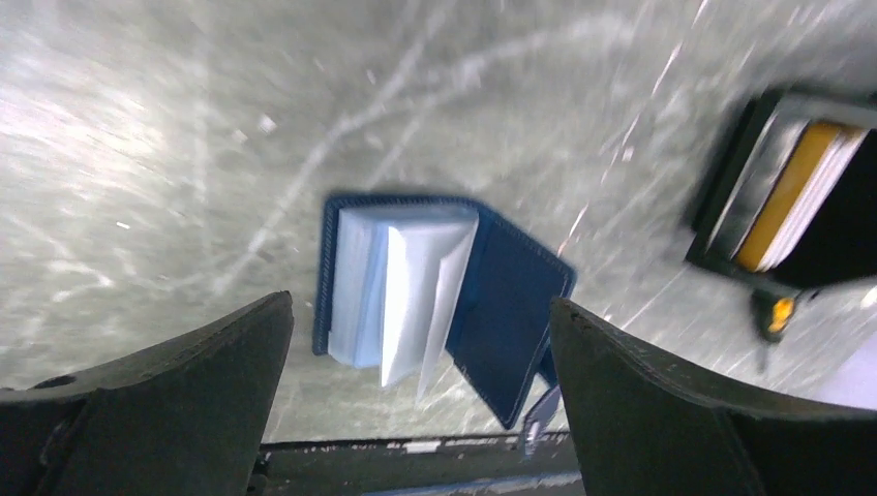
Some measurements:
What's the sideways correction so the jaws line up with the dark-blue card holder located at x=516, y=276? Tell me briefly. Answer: Around 5cm to the right.
